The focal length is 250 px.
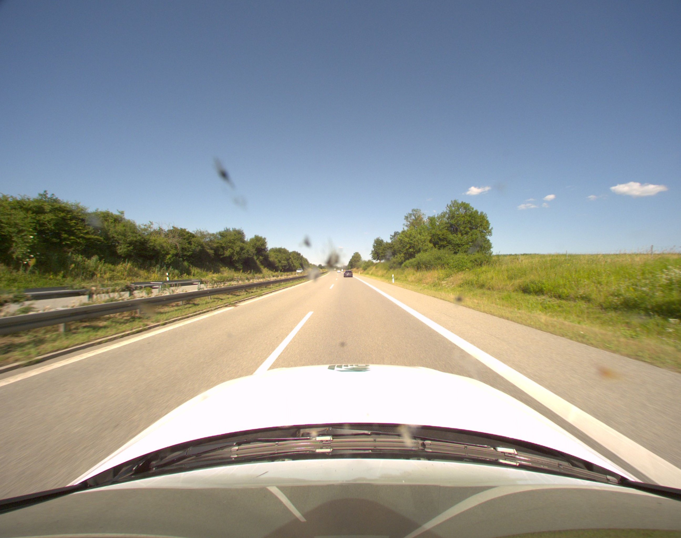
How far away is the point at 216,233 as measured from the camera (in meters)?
53.4

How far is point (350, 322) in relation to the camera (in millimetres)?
7311

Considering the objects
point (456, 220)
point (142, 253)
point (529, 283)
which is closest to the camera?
point (529, 283)

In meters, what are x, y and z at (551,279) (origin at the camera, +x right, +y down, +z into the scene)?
(10.07, 0.57, 12.42)

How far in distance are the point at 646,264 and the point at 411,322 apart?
10.7 m

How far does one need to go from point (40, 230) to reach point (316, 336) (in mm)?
29771

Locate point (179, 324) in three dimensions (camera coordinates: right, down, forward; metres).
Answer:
(-4.97, 1.67, 7.63)

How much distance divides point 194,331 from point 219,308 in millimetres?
4293

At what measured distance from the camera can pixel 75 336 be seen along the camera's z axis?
544 centimetres

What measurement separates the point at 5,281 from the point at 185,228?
24.9 metres

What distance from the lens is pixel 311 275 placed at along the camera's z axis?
151ft

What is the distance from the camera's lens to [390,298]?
12.9m

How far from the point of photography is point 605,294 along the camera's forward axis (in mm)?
9480

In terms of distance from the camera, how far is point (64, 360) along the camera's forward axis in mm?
4508

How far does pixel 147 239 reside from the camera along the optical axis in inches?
1226

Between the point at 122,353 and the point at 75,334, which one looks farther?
the point at 75,334

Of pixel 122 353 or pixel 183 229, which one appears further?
pixel 183 229

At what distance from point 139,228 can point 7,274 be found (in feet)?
45.3

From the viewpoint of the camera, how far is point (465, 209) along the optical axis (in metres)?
60.2

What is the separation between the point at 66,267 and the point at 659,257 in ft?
128

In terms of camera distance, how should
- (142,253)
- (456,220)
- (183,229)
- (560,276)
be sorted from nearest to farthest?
(560,276)
(142,253)
(183,229)
(456,220)

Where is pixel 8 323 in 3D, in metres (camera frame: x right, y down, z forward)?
(-5.94, 0.97, 4.49)

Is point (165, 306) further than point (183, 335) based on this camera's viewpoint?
Yes
